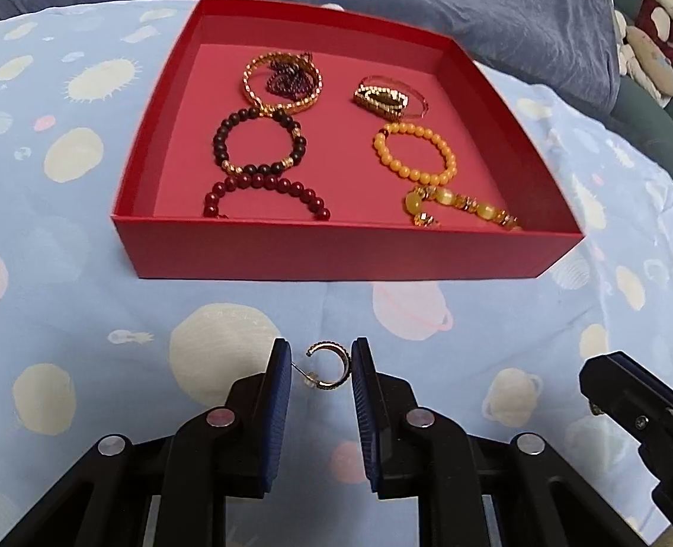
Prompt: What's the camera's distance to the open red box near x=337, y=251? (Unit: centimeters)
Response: 15.5 centimeters.

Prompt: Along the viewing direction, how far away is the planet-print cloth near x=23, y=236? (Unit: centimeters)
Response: 14.5 centimeters.

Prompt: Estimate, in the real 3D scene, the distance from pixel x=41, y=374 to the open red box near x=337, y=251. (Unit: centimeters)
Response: 14.8 centimeters.

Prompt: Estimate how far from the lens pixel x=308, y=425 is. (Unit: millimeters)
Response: 146 millimeters.

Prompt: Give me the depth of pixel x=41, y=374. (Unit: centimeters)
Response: 12.0 centimeters.

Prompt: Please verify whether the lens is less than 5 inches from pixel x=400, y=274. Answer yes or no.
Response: No.

